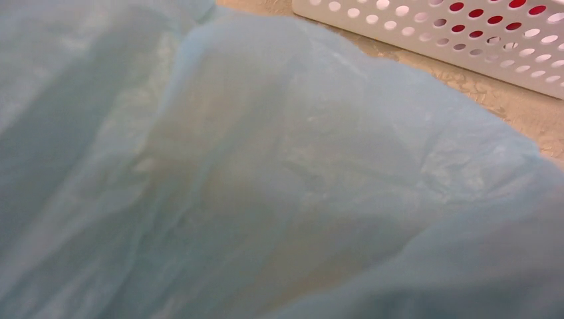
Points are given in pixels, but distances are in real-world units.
Input: I want to know how far pixel (524, 86) is from pixel (338, 91).
Output: Approximately 17.8 cm.
Input: Work out how far pixel (524, 86) is from the camera's viewpoint.
Output: Approximately 25.2 cm.
Input: Camera distance of pixel (448, 72)?
Output: Approximately 24.5 cm.
Input: what depth is pixel (384, 88) at
Output: Approximately 22.1 cm.
Input: Is distance camera to pixel (288, 78) smaller than 40 cm? Yes or no?
Output: Yes.
Input: Guess how far pixel (338, 91) is from the lens.
Output: Approximately 21.0 cm.
Input: How far away does pixel (292, 197) sit from the point where this was shot?
Output: Approximately 18.6 cm.
Input: the depth at pixel (412, 69)?
Output: Approximately 22.8 cm.
